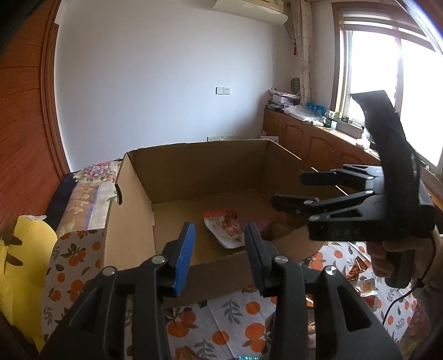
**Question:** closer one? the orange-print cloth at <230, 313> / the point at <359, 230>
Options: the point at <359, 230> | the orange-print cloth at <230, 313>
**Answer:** the point at <359, 230>

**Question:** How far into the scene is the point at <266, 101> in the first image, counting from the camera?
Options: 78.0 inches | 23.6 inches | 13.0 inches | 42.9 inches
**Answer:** 78.0 inches

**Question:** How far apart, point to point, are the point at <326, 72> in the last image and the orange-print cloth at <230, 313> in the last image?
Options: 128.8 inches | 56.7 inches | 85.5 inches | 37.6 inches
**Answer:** 85.5 inches

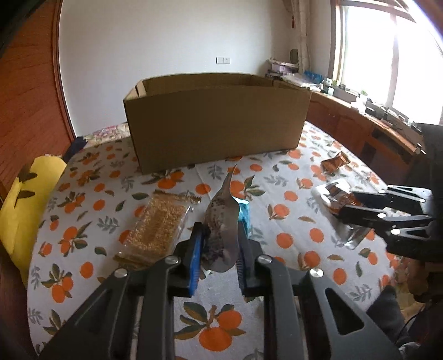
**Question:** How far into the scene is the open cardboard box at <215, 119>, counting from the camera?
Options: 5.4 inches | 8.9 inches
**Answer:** 8.9 inches

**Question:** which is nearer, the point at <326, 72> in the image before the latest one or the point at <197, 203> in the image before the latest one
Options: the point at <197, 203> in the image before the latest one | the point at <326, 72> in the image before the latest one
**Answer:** the point at <197, 203> in the image before the latest one

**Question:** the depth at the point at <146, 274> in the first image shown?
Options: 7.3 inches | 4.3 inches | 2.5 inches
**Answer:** 2.5 inches

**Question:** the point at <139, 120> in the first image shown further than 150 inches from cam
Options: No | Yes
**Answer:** No

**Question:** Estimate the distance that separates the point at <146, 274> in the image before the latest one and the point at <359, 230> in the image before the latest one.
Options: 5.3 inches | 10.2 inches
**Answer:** 5.3 inches

